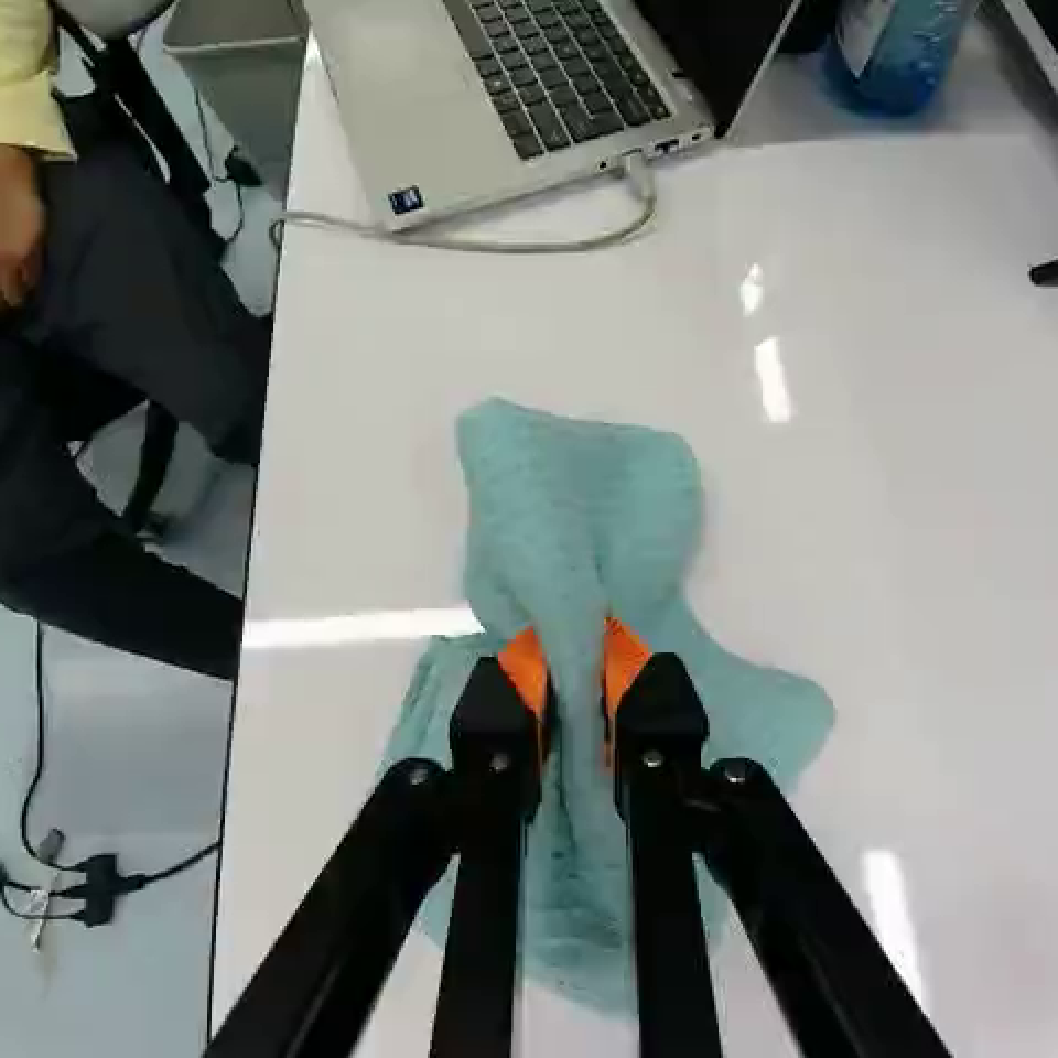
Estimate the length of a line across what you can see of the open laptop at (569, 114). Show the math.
Actual span: about 25.5 cm
Edge pixels: (340, 114), (737, 114)
Span in pixels = 737 - 340 = 397 px
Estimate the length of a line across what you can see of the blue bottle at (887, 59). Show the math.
Actual span: about 7.7 cm
Edge pixels: (825, 59), (953, 59)
Span in pixels = 953 - 825 = 128 px
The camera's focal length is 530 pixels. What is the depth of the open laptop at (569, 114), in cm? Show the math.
Depth = focal length * actual span / span in pixels = 530 * 25.5 / 397 = 34.0 cm
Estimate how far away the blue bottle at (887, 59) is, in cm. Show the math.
Depth = focal length * actual span / span in pixels = 530 * 7.7 / 128 = 31.9 cm
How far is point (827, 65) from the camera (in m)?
0.35
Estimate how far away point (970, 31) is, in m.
0.38
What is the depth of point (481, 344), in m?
0.29
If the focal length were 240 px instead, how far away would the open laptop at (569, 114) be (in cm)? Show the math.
Depth = focal length * actual span / span in pixels = 240 * 25.5 / 397 = 15.4 cm
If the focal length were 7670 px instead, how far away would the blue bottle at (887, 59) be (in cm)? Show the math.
Depth = focal length * actual span / span in pixels = 7670 * 7.7 / 128 = 461.4 cm
